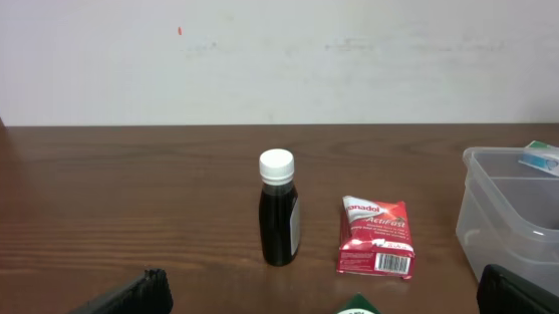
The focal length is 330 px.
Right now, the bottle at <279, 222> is 7.9 in from the gripper tips.
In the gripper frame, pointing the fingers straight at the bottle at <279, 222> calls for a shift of 1.3 in left and 3.9 in down.
